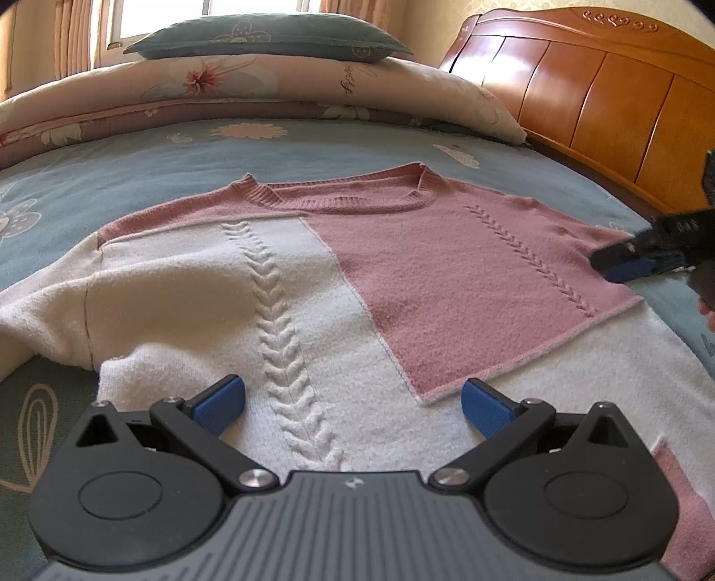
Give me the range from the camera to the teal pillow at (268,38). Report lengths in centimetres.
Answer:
59.2 cm.
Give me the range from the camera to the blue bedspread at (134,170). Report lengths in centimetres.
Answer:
35.1 cm.
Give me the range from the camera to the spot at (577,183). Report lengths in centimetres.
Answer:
64.3 cm.
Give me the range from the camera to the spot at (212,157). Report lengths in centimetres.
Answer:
39.9 cm.
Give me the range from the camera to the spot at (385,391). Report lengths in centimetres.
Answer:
15.0 cm.
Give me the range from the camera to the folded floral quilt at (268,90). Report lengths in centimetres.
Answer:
61.2 cm.
